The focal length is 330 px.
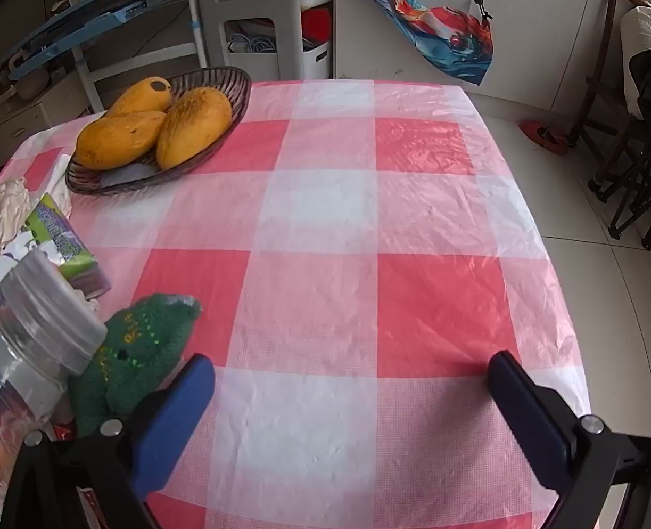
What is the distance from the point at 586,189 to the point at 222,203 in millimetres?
1069

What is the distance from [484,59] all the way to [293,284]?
990 millimetres

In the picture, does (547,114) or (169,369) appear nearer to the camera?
(169,369)

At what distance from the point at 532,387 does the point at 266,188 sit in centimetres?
14.9

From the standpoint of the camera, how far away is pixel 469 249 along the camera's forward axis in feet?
0.450

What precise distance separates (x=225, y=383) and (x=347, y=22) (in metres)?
0.998

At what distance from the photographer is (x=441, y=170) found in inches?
6.62

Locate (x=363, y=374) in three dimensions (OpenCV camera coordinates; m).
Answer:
(0.013, 0.039, 0.110)

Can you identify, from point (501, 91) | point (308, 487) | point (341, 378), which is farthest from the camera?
point (501, 91)

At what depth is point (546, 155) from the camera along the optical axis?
852 millimetres

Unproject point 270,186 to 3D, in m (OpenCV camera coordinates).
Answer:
(-0.030, -0.041, 0.168)

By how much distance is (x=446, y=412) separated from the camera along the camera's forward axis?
9.9cm

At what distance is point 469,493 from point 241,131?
0.747ft

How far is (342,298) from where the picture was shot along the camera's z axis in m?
0.128

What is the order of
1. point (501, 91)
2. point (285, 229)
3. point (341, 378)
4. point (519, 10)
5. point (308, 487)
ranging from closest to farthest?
point (308, 487) < point (341, 378) < point (285, 229) < point (519, 10) < point (501, 91)

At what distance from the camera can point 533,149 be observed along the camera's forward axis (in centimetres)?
86.9

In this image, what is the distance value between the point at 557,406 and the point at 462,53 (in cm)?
98.9

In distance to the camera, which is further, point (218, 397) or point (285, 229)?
point (285, 229)

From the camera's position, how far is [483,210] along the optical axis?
0.150m

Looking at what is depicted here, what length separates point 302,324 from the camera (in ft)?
0.404

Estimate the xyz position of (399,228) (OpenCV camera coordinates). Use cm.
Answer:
(3.4, -1.6, 14.6)

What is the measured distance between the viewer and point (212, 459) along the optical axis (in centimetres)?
9.5
